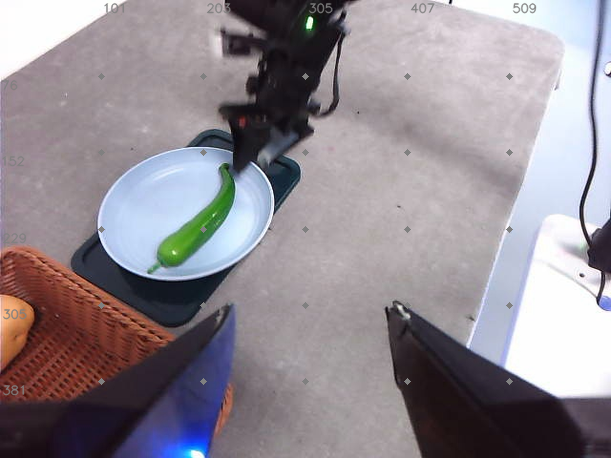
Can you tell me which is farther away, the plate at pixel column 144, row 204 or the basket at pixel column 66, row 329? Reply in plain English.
The plate is further away.

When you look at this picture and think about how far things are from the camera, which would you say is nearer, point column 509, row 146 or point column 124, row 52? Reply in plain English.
It's point column 509, row 146.

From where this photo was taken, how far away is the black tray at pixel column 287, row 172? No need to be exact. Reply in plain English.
It's roughly 579 mm from the lens.

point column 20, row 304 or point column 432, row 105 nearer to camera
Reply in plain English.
It looks like point column 20, row 304 is nearer.

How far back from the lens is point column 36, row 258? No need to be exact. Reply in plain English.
Estimated at 427 mm.

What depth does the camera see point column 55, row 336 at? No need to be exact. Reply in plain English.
Roughly 435 mm.

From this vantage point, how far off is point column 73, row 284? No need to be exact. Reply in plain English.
About 412 mm from the camera.

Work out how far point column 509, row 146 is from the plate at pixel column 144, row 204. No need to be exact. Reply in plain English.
Somewhere around 502 mm.

